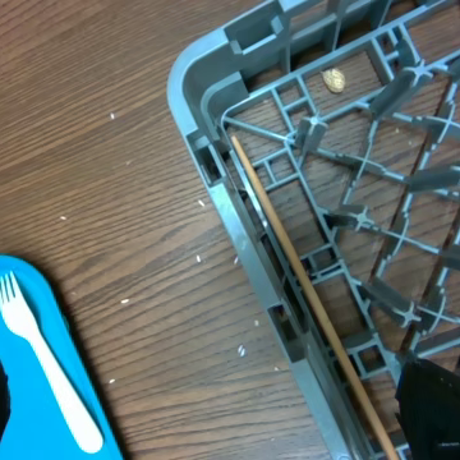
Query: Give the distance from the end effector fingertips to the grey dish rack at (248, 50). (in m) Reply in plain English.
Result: The grey dish rack at (248, 50) sits 0.18 metres from the gripper's fingertips.
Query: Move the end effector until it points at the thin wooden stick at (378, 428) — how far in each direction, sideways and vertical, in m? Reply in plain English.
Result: Aligning the claw with the thin wooden stick at (378, 428) in the gripper's frame takes 0.12 metres right and 0.17 metres down.
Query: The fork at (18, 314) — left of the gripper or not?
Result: Yes.
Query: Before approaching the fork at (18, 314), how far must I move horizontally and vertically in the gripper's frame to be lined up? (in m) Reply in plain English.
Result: To line the gripper up with the fork at (18, 314) in its own frame, it should move 0.15 metres left and 0.13 metres down.
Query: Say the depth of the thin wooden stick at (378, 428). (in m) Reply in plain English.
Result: The distance from the camera to the thin wooden stick at (378, 428) is 0.28 metres.
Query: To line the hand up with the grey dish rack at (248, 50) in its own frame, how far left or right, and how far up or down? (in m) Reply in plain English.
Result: To center the grey dish rack at (248, 50) on the tool axis, the gripper moves 0.02 metres right and 0.07 metres up.
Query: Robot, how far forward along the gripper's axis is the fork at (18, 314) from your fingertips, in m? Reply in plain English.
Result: Counting only the direction the gripper points, the fork at (18, 314) is ahead of the jaw tips by 0.20 metres.
